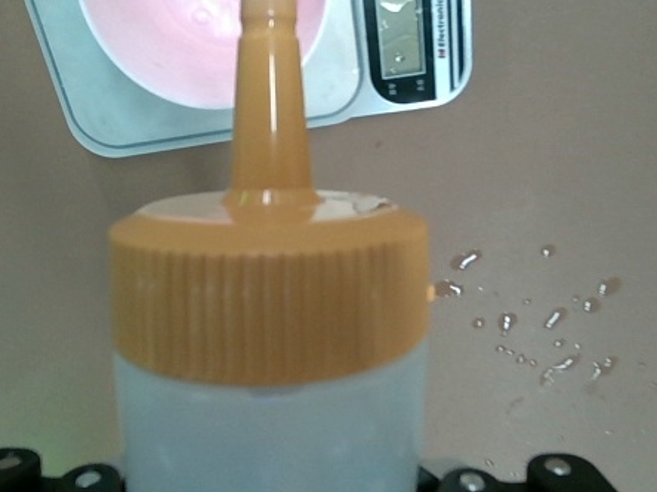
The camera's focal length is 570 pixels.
Query: How far would I have to move to get from the point at (307, 435) to the sauce at (267, 361) in a straight line (centimetres)? Tell me briefly.
Result: Best guess: 1.3 cm.
Query: Could you estimate how far the point at (86, 45) is from the camera (centimetres)? Tell me briefly.
Result: Approximately 25.2 cm.
Query: Which lies at the greater depth: the sauce at (267, 361) or the point at (639, 56)? Tell me briefly.
Result: The point at (639, 56) is further.
Query: What's the range from the camera to the point at (616, 21) (centimetres)? Tell me briefly.
Result: Approximately 29.2 cm.
